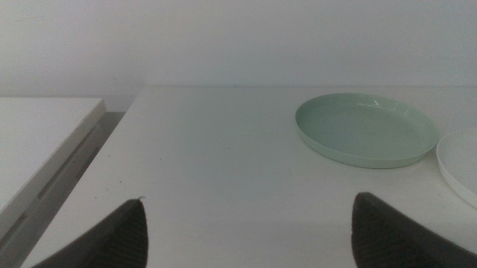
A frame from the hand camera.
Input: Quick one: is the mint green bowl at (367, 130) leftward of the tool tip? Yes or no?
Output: No.
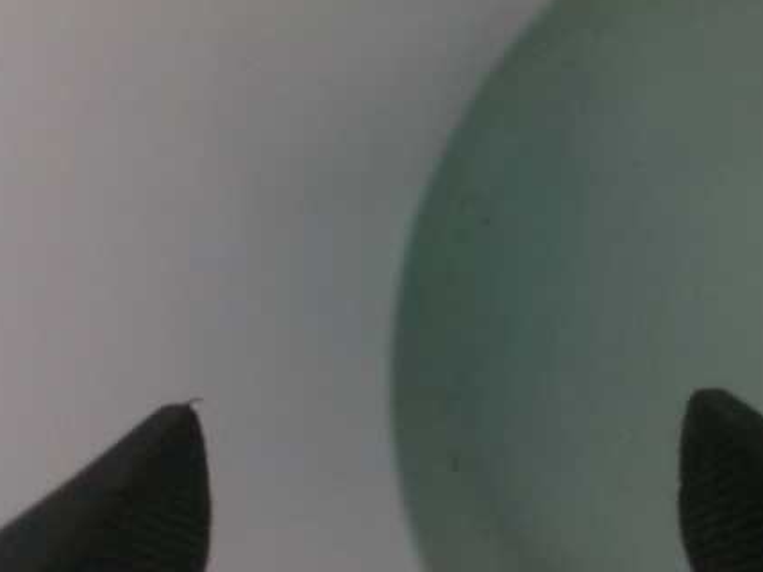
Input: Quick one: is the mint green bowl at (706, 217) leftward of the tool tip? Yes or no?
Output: No.
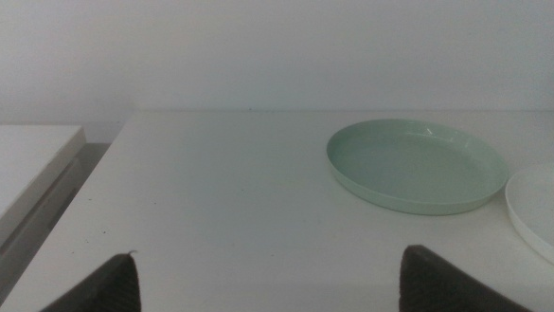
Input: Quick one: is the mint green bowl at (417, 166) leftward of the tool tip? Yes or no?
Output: No.
